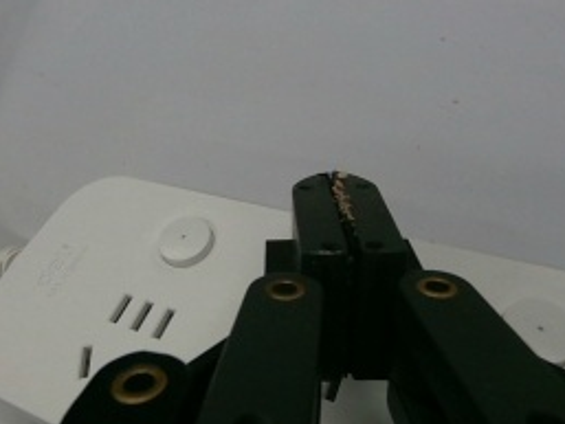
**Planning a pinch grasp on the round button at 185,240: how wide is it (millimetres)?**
I'd say 15 mm.

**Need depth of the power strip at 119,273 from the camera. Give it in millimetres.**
126 mm from the camera.

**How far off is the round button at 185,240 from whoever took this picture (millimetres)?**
It's about 128 mm away.

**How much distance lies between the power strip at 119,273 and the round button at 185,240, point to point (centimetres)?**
~1.9 cm

